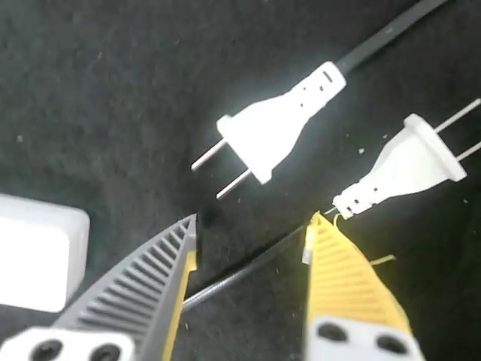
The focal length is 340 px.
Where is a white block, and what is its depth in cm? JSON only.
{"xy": [43, 236], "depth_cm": 9.5}
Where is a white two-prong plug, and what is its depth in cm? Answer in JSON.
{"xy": [416, 161], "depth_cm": 9.9}
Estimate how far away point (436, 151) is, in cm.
9.6
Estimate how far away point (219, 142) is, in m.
0.105
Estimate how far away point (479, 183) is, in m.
0.109
